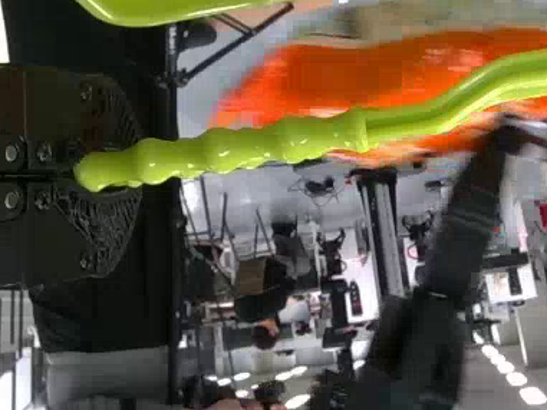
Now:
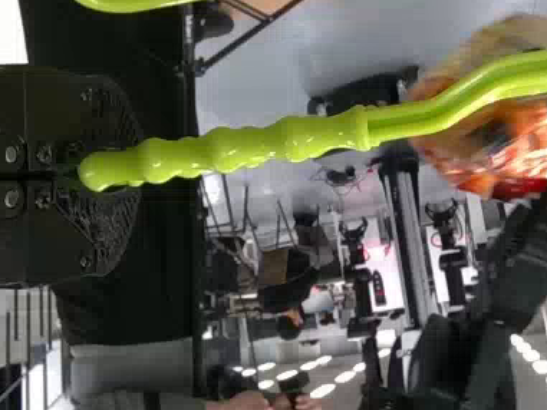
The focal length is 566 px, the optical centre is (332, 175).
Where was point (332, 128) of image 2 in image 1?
moved
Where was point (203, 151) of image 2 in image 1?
moved
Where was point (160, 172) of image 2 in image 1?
moved
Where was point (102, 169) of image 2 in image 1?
moved
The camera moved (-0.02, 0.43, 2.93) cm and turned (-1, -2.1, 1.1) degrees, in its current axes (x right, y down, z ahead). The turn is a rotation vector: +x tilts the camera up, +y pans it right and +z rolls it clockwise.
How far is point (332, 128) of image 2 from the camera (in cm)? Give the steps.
Match in image 1: it moved, so can't triangulate
Depth by eye ≈ 16.4 cm
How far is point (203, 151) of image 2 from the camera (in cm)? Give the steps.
Match in image 1: it moved, so can't triangulate
Depth by eye ≈ 16.4 cm
